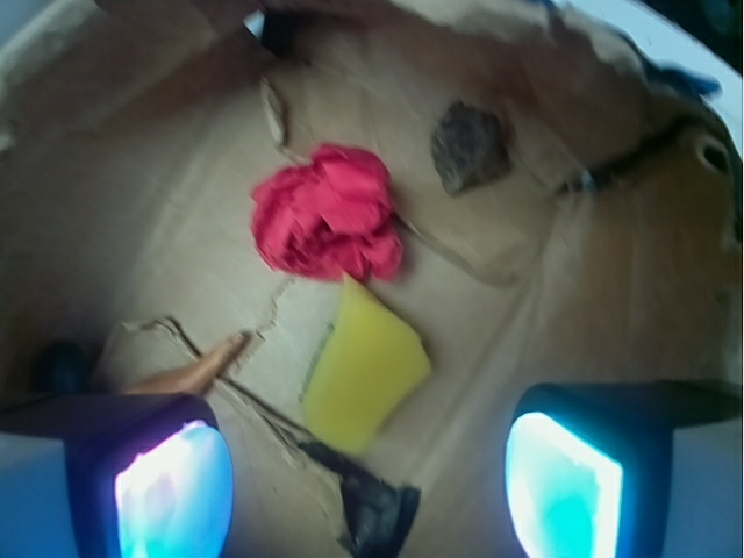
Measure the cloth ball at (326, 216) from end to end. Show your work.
Actual span ≈ 5.6 cm
Edges: (325, 144), (328, 280)
Span in pixels = √((328 − 325)² + (280 − 144)²) = 136 px
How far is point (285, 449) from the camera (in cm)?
17.2
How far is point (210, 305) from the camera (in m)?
0.182
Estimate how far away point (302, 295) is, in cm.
17.7
